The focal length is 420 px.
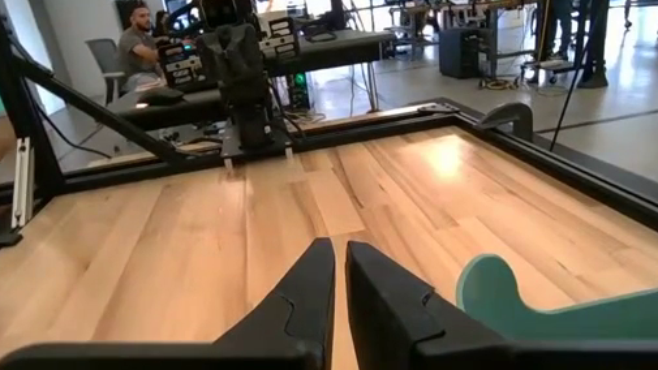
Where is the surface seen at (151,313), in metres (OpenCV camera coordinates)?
(-0.163, 0.118, 0.379)

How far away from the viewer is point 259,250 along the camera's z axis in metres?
0.461

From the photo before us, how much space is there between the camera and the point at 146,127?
38.63 inches

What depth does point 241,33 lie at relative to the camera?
535 millimetres

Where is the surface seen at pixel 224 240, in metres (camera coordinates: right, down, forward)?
(-0.123, 0.065, 0.491)

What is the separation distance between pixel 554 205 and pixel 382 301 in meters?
0.467

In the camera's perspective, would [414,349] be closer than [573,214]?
Yes

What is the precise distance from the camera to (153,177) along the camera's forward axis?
720 millimetres

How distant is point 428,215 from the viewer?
1.605ft

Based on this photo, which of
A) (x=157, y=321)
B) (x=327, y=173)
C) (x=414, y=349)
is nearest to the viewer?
(x=414, y=349)

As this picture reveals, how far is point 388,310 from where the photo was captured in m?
0.073

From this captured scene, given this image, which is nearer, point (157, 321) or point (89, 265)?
point (157, 321)

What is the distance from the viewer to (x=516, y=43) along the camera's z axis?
4.424m

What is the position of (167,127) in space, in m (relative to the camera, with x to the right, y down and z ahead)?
(-0.389, -0.139, 0.989)

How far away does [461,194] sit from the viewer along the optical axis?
527 millimetres

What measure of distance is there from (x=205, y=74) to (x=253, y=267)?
0.270 metres

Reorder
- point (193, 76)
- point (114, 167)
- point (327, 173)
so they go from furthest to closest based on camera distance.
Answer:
point (114, 167) > point (327, 173) > point (193, 76)

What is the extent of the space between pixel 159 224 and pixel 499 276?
460 mm

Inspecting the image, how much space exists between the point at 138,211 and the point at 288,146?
26.7cm

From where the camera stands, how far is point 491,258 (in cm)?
20.1

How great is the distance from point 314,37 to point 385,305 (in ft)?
3.991

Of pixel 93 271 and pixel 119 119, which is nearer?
pixel 93 271

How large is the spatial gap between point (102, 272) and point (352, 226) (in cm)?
28.5
